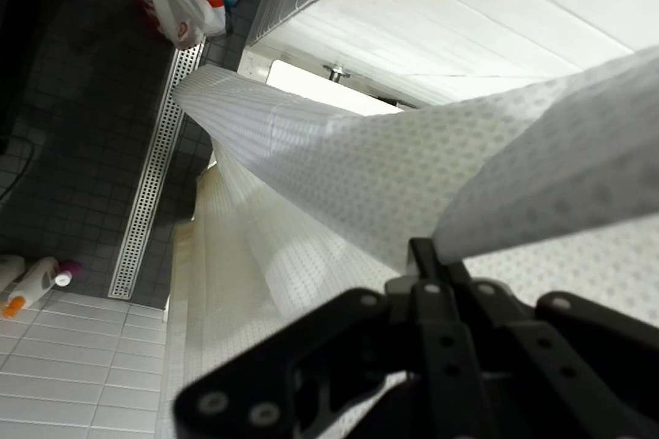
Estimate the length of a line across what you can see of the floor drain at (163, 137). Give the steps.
Actual size ~ 84.2 cm
Endpoints: (116, 298), (189, 49)
Size in the image = sqrt((189 - 116)**2 + (298 - 49)**2) = 259 px
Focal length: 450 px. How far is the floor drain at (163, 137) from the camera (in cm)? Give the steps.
Depth = focal length * actual size / size in the image = 450 * 84.2 / 259 = 146.3 cm
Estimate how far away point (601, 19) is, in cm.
29.0
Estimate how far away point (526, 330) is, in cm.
10.0
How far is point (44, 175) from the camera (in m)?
1.319
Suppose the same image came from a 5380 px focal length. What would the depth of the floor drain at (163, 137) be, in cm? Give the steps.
Depth = focal length * actual size / size in the image = 5380 * 84.2 / 259 = 1749.0 cm
